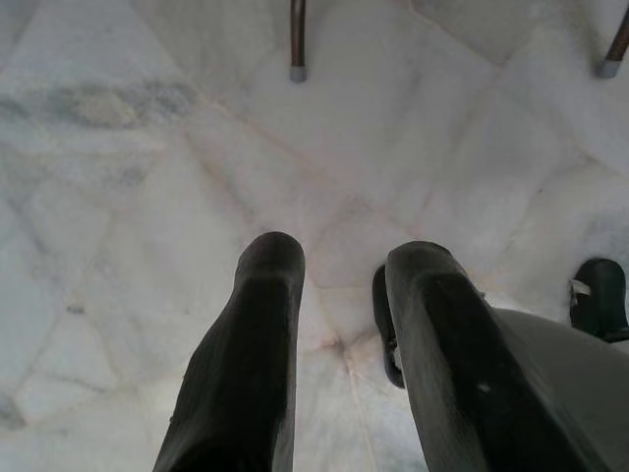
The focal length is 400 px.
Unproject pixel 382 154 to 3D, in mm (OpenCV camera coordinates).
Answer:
(100, -121, 615)

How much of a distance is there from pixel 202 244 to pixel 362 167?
28.2 cm

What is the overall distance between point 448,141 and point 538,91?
0.490 ft

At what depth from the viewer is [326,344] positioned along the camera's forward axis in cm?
63.3

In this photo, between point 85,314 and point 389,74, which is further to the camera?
point 85,314

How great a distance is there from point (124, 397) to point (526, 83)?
32.14 inches

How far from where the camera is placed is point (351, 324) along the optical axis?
2.061 ft

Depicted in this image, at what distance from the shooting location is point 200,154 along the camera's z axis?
25.22 inches

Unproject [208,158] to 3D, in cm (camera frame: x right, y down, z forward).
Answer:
(-17.4, -12.0, 63.9)

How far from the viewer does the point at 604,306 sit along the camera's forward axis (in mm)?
575

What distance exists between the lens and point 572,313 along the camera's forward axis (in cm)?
59.9

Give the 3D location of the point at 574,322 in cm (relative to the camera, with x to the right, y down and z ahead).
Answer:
(38.5, 13.3, 59.6)

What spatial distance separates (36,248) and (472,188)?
724 mm

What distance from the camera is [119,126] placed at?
0.65 metres

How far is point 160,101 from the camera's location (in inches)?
25.37

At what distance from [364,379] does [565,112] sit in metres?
0.51

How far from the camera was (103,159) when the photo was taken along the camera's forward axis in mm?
658

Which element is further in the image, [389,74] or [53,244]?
[53,244]

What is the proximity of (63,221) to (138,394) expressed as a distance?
31.8 cm

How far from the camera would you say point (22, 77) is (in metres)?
0.67
